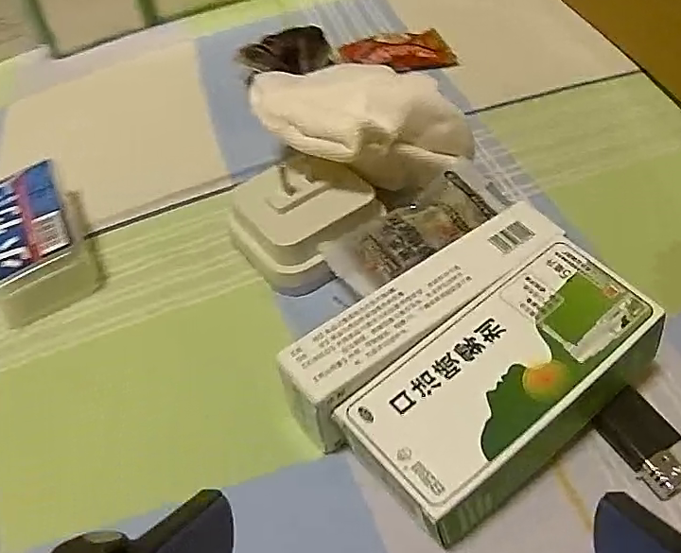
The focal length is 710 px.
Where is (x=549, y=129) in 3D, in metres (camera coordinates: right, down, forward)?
(0.118, -0.086, 0.387)

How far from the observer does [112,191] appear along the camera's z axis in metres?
0.391

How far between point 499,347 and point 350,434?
0.061m

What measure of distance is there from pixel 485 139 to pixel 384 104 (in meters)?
0.092

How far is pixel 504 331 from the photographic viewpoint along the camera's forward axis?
0.248 metres

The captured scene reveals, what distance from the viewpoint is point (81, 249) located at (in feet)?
1.086

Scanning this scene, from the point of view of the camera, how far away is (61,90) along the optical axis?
0.473 metres

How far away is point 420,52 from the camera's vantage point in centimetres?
43.2

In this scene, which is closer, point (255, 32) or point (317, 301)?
point (317, 301)

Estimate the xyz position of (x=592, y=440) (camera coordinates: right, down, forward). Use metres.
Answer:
(0.096, 0.062, 0.253)

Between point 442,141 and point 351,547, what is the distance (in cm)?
18.8

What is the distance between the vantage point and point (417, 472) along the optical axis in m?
0.221

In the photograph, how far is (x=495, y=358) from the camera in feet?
0.792

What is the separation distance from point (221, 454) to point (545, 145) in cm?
24.0

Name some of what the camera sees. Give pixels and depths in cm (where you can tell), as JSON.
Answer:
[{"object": "white box", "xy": [407, 308], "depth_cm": 25.9}, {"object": "black lighter", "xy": [653, 445], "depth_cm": 24.0}, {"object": "checked tablecloth", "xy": [57, 393], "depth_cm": 30.0}, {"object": "red snack packet", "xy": [397, 50]}, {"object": "blue card pack", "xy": [24, 223], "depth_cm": 33.5}, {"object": "white charger", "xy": [298, 223], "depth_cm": 31.7}]

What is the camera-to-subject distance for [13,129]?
450 mm

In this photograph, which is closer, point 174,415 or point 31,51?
point 174,415

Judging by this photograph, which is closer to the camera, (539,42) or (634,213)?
(634,213)
